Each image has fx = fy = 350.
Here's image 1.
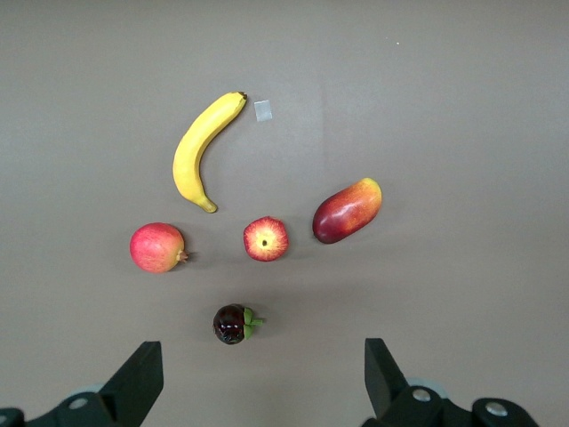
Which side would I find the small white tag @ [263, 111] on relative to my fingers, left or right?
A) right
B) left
B
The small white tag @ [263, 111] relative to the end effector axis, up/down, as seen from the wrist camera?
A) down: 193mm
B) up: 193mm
B
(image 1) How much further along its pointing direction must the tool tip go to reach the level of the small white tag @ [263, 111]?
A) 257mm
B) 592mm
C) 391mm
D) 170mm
C
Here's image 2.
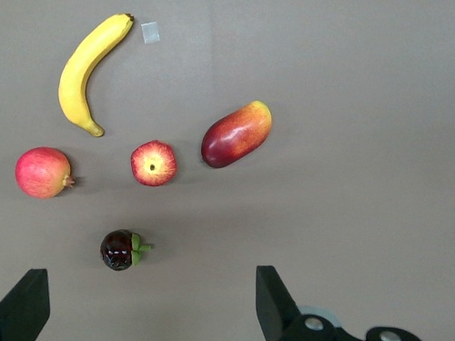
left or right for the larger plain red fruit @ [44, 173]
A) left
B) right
A
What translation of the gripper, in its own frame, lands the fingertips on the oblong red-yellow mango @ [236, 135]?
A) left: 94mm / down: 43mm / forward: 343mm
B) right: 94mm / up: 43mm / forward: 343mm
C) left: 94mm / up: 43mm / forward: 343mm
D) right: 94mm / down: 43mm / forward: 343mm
B
